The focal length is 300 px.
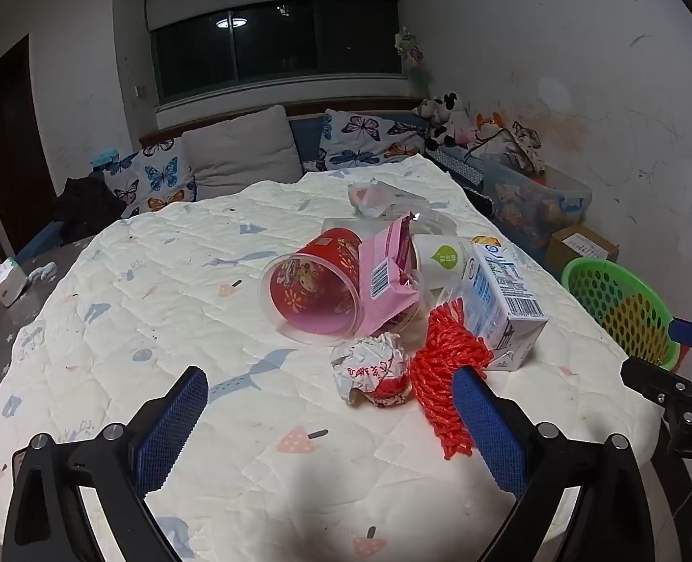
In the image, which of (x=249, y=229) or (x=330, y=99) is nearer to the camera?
(x=249, y=229)

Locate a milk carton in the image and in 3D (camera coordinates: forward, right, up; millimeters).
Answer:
[500, 298], at (211, 119, -13)

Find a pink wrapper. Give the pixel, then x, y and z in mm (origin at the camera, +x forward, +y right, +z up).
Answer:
[387, 274], at (232, 32, 5)

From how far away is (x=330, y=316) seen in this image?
28.7 cm

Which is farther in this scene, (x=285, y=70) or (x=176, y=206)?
(x=285, y=70)

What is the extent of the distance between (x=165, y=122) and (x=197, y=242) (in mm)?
2158

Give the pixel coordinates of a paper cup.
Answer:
(441, 257)

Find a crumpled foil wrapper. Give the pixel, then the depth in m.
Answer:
(372, 372), 0.196 m

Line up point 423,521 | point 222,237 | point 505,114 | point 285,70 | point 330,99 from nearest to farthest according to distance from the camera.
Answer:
1. point 423,521
2. point 222,237
3. point 505,114
4. point 330,99
5. point 285,70

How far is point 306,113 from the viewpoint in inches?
68.47

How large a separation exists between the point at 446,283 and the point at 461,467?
17.6 cm

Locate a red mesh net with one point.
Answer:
(446, 382)

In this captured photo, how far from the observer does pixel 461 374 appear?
106mm

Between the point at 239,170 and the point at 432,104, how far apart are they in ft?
3.876

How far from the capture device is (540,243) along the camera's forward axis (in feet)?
3.038

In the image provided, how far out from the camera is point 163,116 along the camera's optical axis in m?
1.795

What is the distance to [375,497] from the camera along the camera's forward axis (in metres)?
0.159

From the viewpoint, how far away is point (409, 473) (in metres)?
0.171

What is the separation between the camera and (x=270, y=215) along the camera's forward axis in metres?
0.501

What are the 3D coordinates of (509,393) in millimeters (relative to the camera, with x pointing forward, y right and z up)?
(213, 138, -92)

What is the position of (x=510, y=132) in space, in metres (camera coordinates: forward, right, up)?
(1.083, 0.743, 0.659)

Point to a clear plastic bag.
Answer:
(377,195)

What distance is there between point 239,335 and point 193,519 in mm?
180
